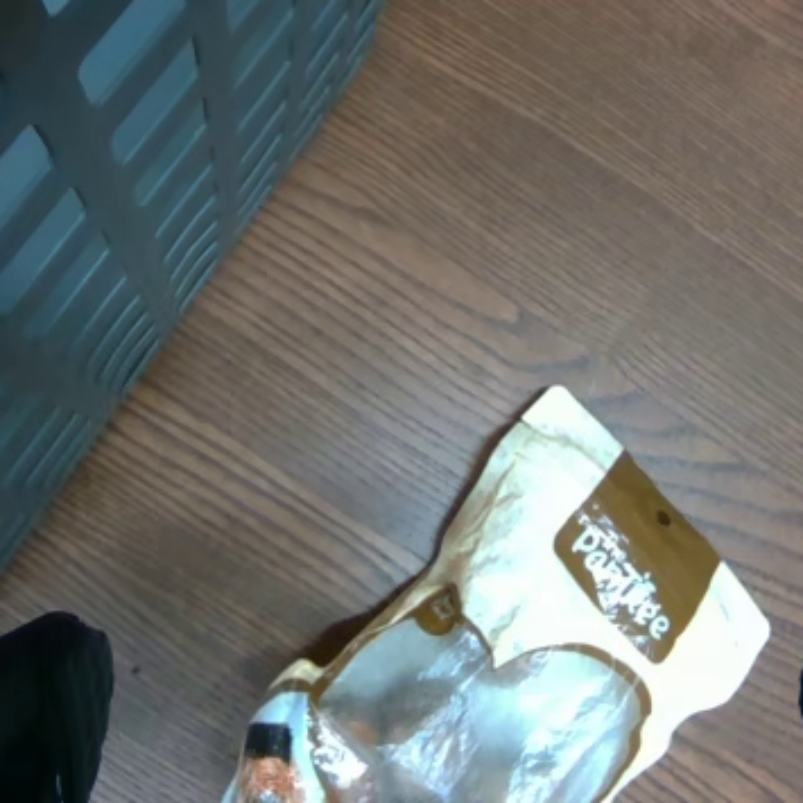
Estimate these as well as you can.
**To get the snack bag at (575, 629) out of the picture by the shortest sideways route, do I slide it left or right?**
right

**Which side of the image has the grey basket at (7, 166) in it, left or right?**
left

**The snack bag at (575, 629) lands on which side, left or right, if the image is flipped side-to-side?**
left

